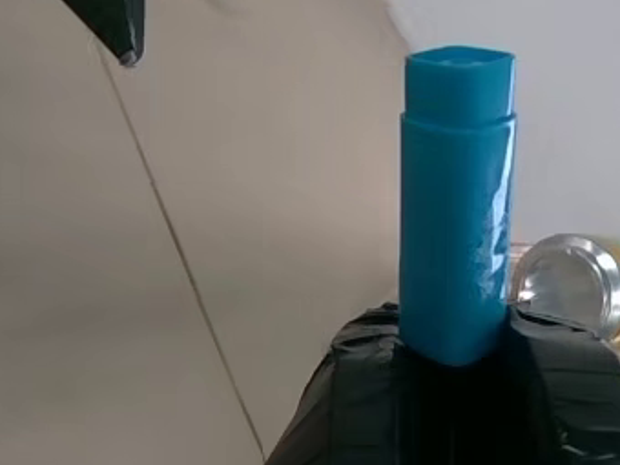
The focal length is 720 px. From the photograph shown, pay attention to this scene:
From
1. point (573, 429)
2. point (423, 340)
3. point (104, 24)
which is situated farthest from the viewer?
point (104, 24)

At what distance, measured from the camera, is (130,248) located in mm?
320

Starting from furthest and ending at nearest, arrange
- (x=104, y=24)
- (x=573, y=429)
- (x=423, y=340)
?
(x=104, y=24) → (x=423, y=340) → (x=573, y=429)

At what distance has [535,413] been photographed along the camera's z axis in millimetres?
66

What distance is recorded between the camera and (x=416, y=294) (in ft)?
0.263

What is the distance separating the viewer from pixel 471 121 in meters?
0.073

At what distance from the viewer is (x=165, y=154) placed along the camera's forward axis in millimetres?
373

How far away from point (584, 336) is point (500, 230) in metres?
0.015

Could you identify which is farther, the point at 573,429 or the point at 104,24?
the point at 104,24

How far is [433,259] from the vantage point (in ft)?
0.256

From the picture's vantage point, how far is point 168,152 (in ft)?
1.232

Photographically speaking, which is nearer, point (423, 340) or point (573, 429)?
point (573, 429)

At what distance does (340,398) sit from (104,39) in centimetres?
14.1

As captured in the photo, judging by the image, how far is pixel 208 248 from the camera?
0.352 meters

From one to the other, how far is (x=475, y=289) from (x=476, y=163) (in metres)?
0.014

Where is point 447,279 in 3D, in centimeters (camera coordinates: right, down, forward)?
(1.5, 0.5, 7.8)

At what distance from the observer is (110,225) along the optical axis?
32.1 cm

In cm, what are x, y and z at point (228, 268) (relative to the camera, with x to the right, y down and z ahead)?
(-3.9, 1.8, 35.3)

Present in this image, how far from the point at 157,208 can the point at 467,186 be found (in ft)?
0.935

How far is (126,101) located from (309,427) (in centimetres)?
33.4

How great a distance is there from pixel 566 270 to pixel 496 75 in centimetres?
27.2

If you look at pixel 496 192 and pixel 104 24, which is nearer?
pixel 496 192

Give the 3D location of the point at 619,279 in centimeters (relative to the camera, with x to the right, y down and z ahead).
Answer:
(14.3, 2.2, 31.9)
